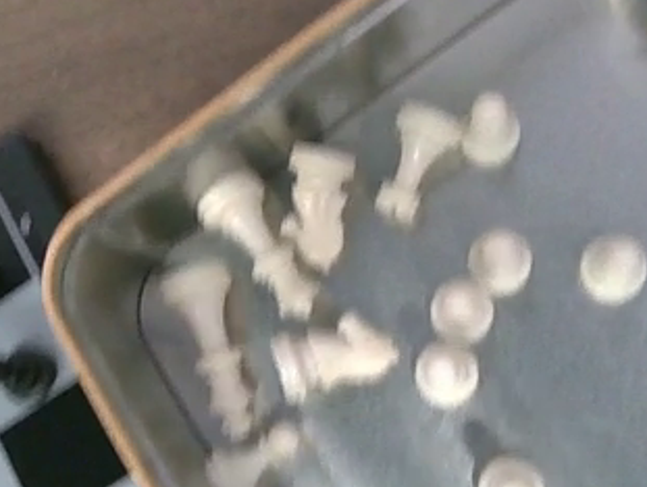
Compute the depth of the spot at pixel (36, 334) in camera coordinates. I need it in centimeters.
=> Around 22.5cm.
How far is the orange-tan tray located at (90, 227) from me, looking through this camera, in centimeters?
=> The camera is 18.8cm from the orange-tan tray located at (90, 227).
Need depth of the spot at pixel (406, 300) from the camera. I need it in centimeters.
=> That's 21.7cm.
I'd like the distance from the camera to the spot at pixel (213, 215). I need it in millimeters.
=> Close to 215mm.
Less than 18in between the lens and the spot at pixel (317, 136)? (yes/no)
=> Yes
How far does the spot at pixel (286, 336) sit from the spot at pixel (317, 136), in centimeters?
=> I'd say 5.8cm.
